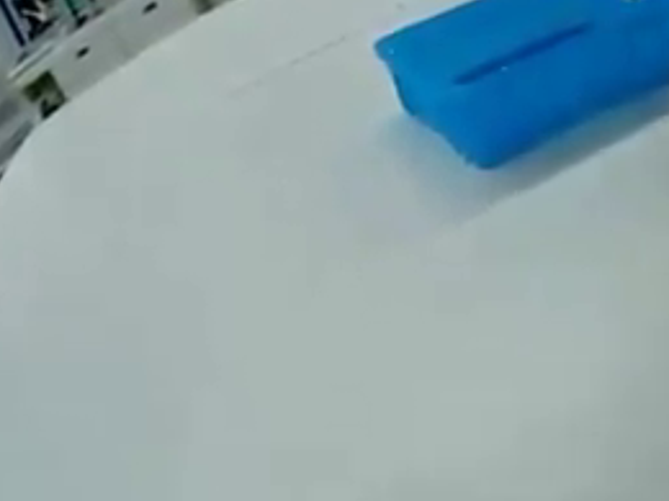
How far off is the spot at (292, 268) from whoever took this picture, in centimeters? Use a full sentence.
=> From where the picture was taken, the spot at (292, 268) is about 28.8 centimeters away.
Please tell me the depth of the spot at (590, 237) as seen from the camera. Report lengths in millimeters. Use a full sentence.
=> Along the camera's viewing axis, the spot at (590, 237) is 217 millimeters out.
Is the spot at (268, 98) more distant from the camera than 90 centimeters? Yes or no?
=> No
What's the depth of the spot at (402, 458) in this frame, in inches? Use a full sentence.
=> The z-distance from the camera to the spot at (402, 458) is 7.2 inches.
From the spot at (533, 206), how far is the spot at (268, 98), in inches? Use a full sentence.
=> Measured point to point, the spot at (533, 206) and the spot at (268, 98) are 12.0 inches apart.
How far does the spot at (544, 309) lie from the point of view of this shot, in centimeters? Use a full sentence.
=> In camera coordinates, the spot at (544, 309) has a depth of 20.1 centimeters.
